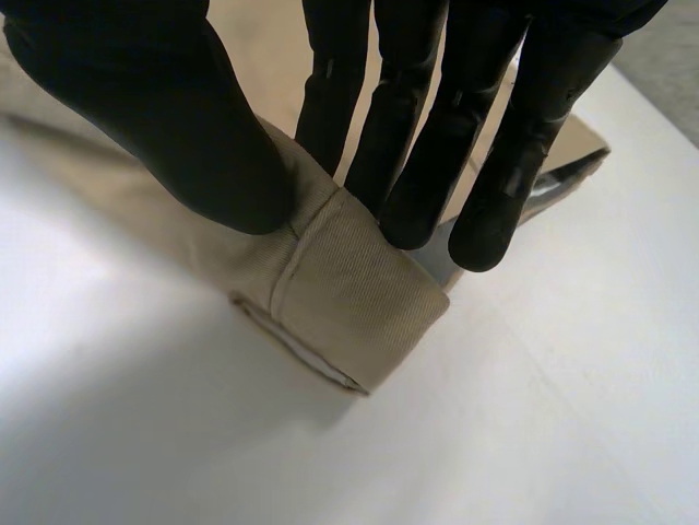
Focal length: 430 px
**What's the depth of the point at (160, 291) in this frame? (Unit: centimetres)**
16.8 cm or so.

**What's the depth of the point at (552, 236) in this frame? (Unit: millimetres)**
Its depth is about 305 mm.

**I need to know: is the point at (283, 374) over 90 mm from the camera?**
Yes

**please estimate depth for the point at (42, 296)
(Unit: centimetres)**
Estimated at 15.1 cm.

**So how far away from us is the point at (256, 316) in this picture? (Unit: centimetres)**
Estimated at 17.5 cm.

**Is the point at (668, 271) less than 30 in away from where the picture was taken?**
Yes

